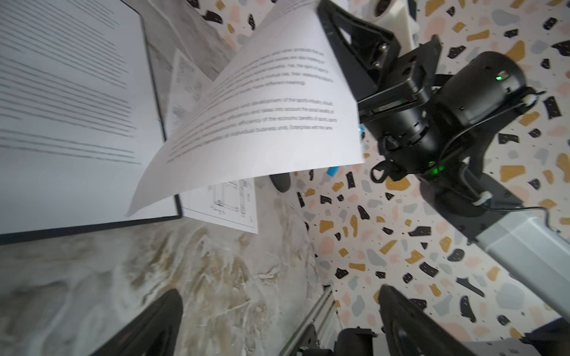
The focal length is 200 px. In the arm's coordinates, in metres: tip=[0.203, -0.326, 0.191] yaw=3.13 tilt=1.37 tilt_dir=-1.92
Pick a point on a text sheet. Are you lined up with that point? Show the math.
Text sheet: pixel (67, 107)
Going straight down, the gripper lands at: (92, 334)
Error right in the image: about -0.112 m
Error up in the image: about 0.163 m
Image right, in the arm's axes = (cos(yaw), sin(yaw)) = (cos(3.13), sin(3.13)) = (-1.000, 0.012)
Image up, in the arm's axes = (-sin(yaw), cos(yaw)) = (-0.012, -1.000)
Move = error right * image right + error up * image up = -0.112 * (-1.000, 0.012) + 0.163 * (-0.012, -1.000) = (0.110, -0.164) m
Target = tip + move = (0.203, -0.326) + (0.110, -0.164) = (0.313, -0.490) m
Length of the move = sqrt(0.110^2 + (-0.164)^2) = 0.197 m
Lined up (within 0.02 m)? 0.197 >= 0.02, so no
